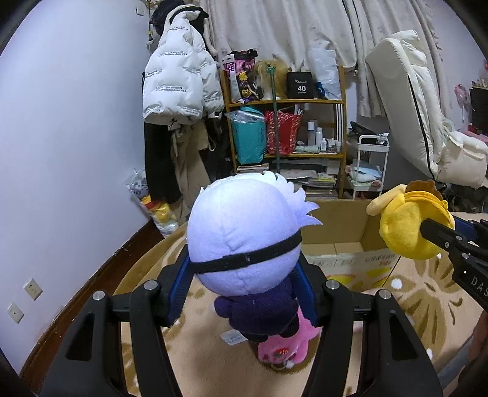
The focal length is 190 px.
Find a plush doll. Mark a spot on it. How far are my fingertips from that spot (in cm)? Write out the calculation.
Where the fingertips would meet: at (241, 248), depth ≈ 13.1 cm
Plush doll: at (246, 214), depth ≈ 8.6 cm
Forward = object depth - fingertip depth = 8.6 - 13.1 = -4.5 cm
Right of the fingertips ≈ 0.3 cm
Down from the fingertips ≈ -2.8 cm
Straight-line distance = √(forward² + right² + down²) = √((-4.5)² + 0.3² + (-2.8)²) = 5.3 cm
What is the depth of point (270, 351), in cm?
17.5
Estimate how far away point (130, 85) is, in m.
0.931
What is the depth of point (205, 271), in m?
0.086
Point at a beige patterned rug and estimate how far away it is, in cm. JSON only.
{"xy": [202, 347], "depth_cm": 21.5}
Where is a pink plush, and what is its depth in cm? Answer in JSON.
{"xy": [280, 350], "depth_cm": 17.0}
